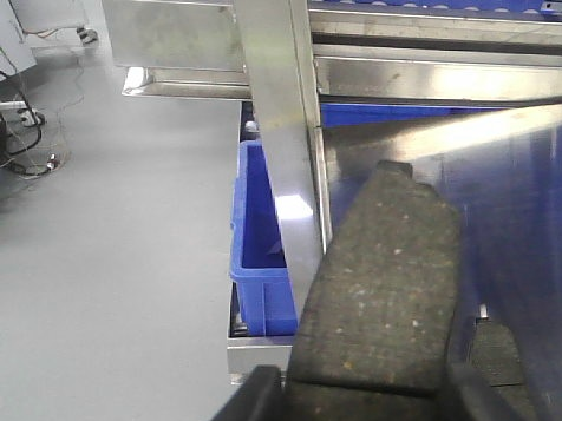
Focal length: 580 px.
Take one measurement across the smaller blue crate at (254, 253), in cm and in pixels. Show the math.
True size ≈ 29.2 cm
Edge pixels: (238, 172), (271, 335)
Size in pixels = √((271 - 238)² + (335 - 172)²) = 166 px
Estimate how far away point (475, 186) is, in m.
0.514
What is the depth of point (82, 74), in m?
2.318
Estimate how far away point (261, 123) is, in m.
0.577
